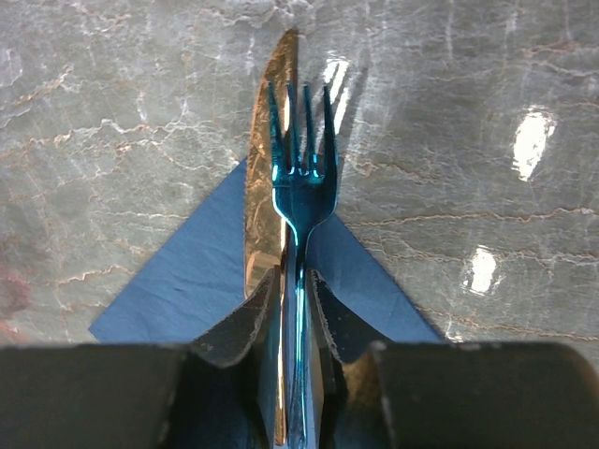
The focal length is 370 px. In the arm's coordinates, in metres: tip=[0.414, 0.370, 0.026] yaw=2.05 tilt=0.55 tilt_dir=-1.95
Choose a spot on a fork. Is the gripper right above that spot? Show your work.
Fork: pixel (304, 191)
Going straight down, the gripper lands at: (293, 276)
Gap right in the image ≈ 0.006 m
Gap up in the image ≈ 0.038 m
Image right, in the arm's axes = (cos(yaw), sin(yaw)) = (cos(2.05), sin(2.05)) = (-0.461, 0.887)
Image up, in the arm's axes = (-sin(yaw), cos(yaw)) = (-0.887, -0.461)
Move = gap right × image right + gap up × image up = 0.006 × (-0.461, 0.887) + 0.038 × (-0.887, -0.461) = (-0.036, -0.012) m
Goal = tip + move = (0.414, 0.370) + (-0.036, -0.012) = (0.378, 0.358) m
Distance to move = √((-0.036)² + (-0.012)²) = 0.038 m
Lined up (within 0.02 m)? 0.038 ≥ 0.02, so no
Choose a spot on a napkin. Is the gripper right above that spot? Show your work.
Napkin: pixel (188, 287)
Going straight down, the gripper lands at: (293, 276)
Gap right in the image ≈ -0.061 m
Gap up in the image ≈ -0.027 m
Image right, in the arm's axes = (cos(yaw), sin(yaw)) = (cos(2.05), sin(2.05)) = (-0.461, 0.887)
Image up, in the arm's axes = (-sin(yaw), cos(yaw)) = (-0.887, -0.461)
Move = gap right × image right + gap up × image up = -0.061 × (-0.461, 0.887) + (-0.027) × (-0.887, -0.461) = (0.052, -0.042) m
Goal = tip + move = (0.414, 0.370) + (0.052, -0.042) = (0.466, 0.328) m
Distance to move = √(0.052² + (-0.042)²) = 0.067 m
Lined up (within 0.02 m)? 0.067 ≥ 0.02, so no
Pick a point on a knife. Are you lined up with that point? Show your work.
Knife: pixel (267, 229)
Going straight down, the gripper lands at: (293, 276)
Gap right in the image ≈ -0.010 m
Gap up in the image ≈ 0.019 m
Image right, in the arm's axes = (cos(yaw), sin(yaw)) = (cos(2.05), sin(2.05)) = (-0.461, 0.887)
Image up, in the arm's axes = (-sin(yaw), cos(yaw)) = (-0.887, -0.461)
Move = gap right × image right + gap up × image up = -0.010 × (-0.461, 0.887) + 0.019 × (-0.887, -0.461) = (-0.012, -0.018) m
Goal = tip + move = (0.414, 0.370) + (-0.012, -0.018) = (0.402, 0.352) m
Distance to move = √((-0.012)² + (-0.018)²) = 0.022 m
Lined up (within 0.02 m)? 0.022 ≥ 0.02, so no
